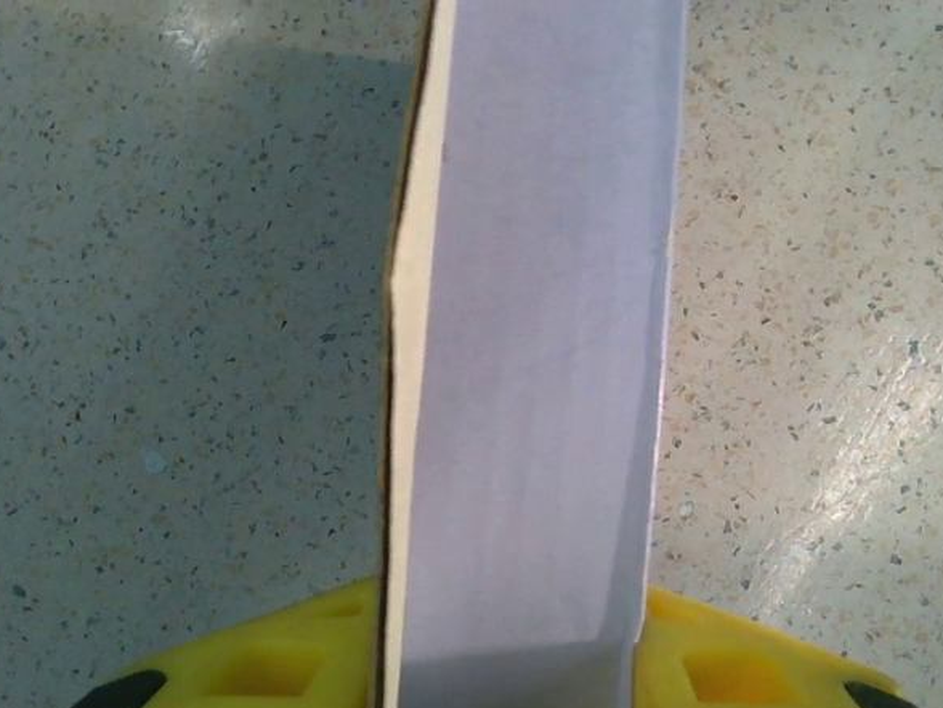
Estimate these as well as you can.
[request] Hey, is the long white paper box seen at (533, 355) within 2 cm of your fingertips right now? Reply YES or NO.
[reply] NO
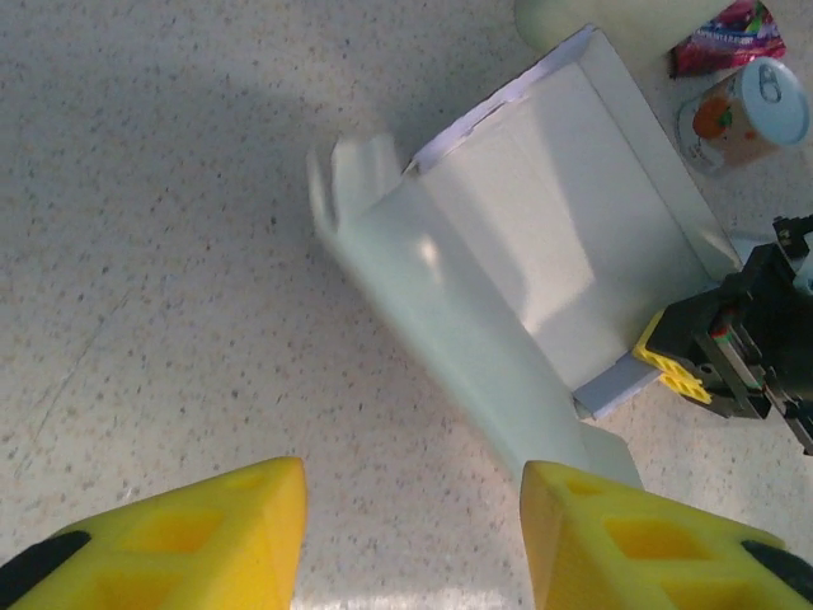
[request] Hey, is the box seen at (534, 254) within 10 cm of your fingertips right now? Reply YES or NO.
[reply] NO
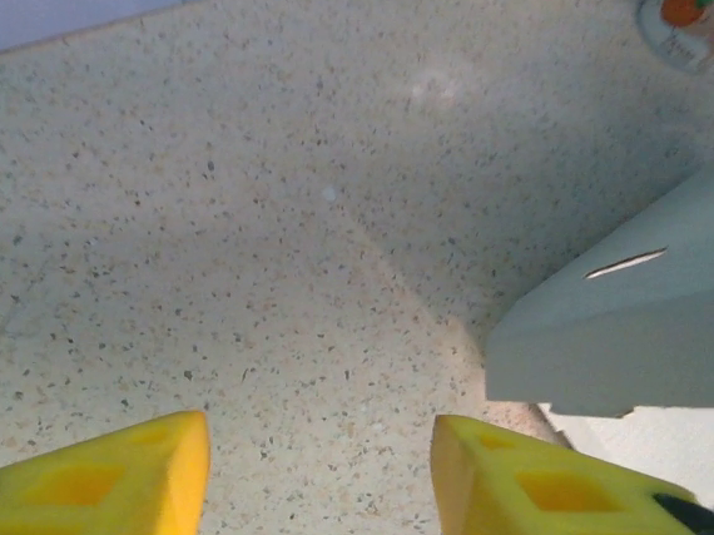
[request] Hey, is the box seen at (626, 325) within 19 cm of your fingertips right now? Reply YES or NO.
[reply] YES
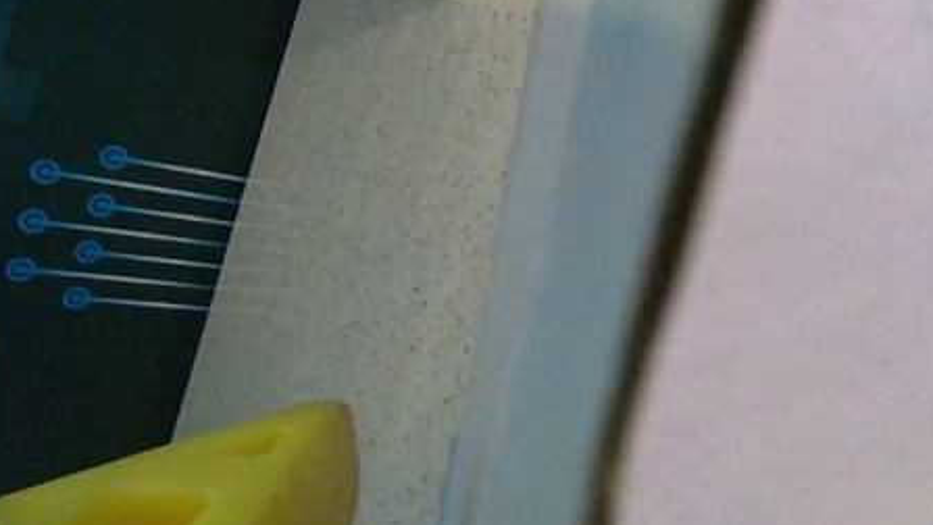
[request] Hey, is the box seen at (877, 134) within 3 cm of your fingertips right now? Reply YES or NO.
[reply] NO
